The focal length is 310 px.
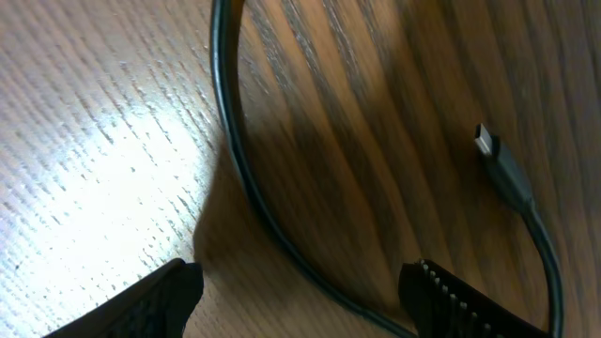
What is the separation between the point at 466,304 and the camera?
0.223 ft

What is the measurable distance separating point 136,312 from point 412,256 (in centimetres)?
8.7

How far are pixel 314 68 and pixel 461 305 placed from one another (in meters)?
0.07

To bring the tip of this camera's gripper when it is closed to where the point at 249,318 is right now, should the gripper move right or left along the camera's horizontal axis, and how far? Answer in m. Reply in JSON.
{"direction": "left", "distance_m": 0.019}

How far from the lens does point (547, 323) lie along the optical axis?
124 mm

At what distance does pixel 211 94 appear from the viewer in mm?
86

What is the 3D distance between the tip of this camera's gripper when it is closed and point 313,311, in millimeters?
26

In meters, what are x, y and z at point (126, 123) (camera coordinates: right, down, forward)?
(-0.050, -0.013, 0.086)

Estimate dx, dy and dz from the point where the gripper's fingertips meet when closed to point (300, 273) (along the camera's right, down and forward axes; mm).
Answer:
(0, 3, 12)

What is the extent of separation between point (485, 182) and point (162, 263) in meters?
0.11

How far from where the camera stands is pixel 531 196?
96 millimetres

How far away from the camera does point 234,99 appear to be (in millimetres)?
86

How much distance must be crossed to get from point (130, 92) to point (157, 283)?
52 millimetres

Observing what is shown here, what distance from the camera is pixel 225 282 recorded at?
0.347ft

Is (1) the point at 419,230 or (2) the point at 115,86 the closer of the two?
(2) the point at 115,86

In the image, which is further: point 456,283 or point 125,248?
point 125,248

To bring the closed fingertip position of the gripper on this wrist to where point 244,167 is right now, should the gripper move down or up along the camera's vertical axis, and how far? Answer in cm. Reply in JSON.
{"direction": "up", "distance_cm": 3.4}

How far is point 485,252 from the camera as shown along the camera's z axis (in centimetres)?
11.0

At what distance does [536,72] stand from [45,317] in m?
0.18

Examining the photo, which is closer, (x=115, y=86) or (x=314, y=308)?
(x=115, y=86)

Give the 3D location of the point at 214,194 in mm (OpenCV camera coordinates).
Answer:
(-27, 8, 95)

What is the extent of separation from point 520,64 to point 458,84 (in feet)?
0.06

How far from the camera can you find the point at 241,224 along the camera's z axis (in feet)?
0.33

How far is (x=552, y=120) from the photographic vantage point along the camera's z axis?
0.10 metres

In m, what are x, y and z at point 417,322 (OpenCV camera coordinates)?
(0.037, 0.049, 0.097)
